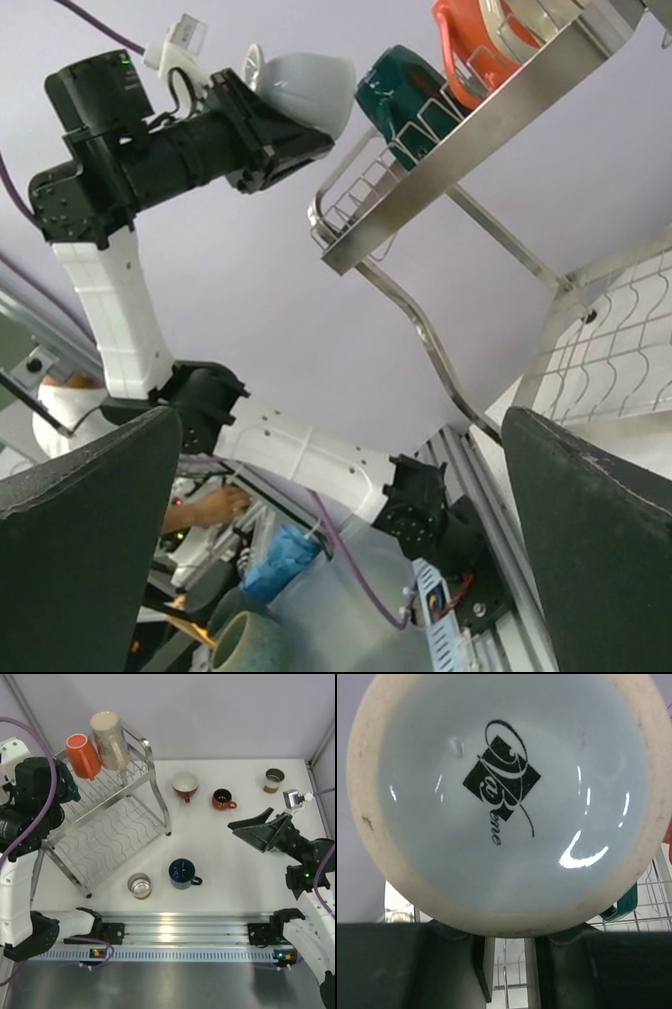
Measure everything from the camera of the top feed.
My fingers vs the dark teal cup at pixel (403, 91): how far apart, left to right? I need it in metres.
right 0.050 metres
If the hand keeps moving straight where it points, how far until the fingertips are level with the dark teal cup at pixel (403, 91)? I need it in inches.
16.2 inches
